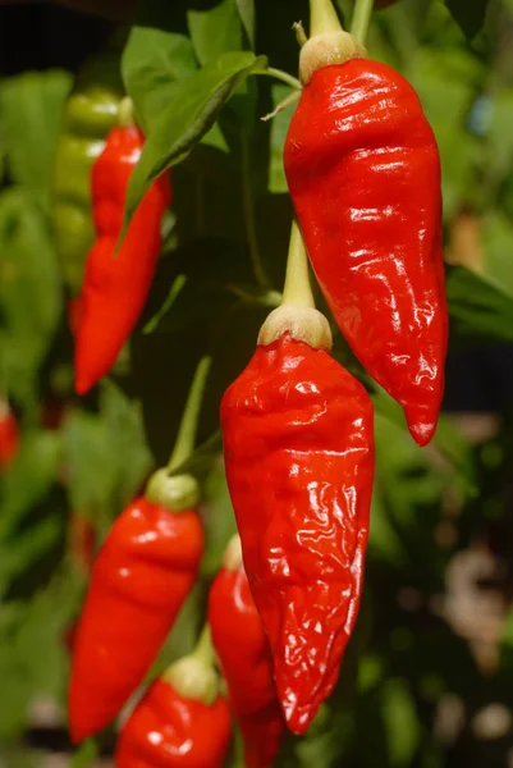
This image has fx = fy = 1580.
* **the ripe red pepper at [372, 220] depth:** 23.4 cm
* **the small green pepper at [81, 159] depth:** 30.4 cm
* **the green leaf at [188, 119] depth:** 23.8 cm
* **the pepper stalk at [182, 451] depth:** 29.6 cm
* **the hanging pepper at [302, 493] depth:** 23.4 cm
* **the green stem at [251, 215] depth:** 28.8 cm
